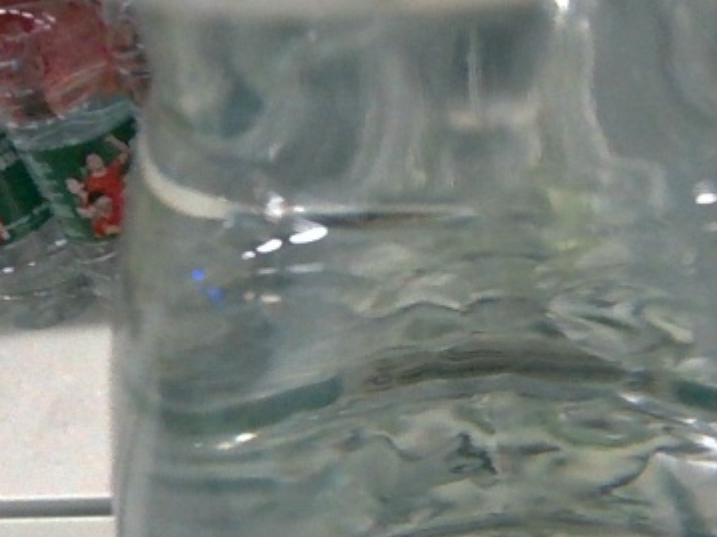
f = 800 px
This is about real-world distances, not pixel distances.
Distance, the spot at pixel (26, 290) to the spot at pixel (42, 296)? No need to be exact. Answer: Approx. 0.01 m.
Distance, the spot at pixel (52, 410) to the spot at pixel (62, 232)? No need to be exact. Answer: Approx. 0.10 m.
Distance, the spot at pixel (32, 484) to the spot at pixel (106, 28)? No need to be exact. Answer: Approx. 0.21 m.
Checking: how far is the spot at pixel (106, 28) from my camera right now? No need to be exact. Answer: Approx. 0.36 m.
